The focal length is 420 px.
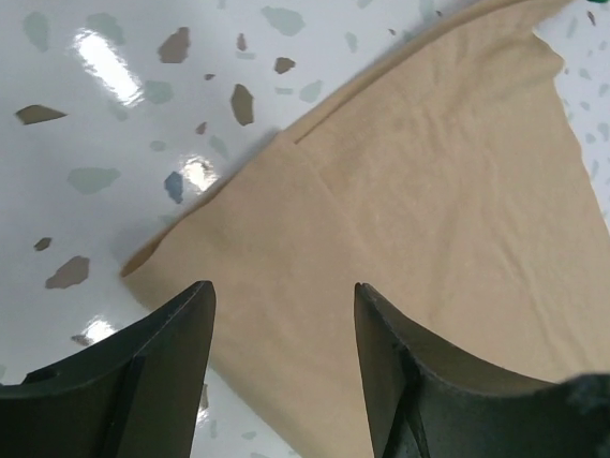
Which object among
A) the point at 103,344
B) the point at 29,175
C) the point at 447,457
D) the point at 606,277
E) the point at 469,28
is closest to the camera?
the point at 447,457

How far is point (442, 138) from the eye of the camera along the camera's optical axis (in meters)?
0.285

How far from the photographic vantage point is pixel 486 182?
0.311 meters

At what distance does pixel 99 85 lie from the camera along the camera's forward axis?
0.188 metres

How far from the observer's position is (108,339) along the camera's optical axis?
0.093 m

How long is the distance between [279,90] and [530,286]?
271 millimetres

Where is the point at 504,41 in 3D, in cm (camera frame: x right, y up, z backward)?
(14.6, 13.8, -30.1)

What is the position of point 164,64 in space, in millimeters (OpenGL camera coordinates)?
(-68, 79, -200)

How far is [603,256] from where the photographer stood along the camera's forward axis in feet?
1.308

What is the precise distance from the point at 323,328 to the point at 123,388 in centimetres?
19.7

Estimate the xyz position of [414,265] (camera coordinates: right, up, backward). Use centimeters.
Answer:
(7.6, -2.5, -28.9)

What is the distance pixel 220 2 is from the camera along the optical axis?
0.207m

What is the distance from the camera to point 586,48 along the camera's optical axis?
1.139 feet

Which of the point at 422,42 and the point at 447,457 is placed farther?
the point at 422,42

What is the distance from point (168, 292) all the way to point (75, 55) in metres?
0.117

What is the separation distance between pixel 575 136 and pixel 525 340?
0.181 meters

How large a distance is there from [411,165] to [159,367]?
0.224 metres

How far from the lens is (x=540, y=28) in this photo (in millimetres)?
318

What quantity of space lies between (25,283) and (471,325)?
0.294 metres

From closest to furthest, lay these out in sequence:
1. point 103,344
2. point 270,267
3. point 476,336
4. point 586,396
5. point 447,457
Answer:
point 586,396 < point 447,457 < point 103,344 < point 270,267 < point 476,336

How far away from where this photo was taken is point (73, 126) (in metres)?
0.186

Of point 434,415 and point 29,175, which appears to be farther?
point 29,175

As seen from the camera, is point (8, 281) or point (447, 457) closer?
point (447, 457)
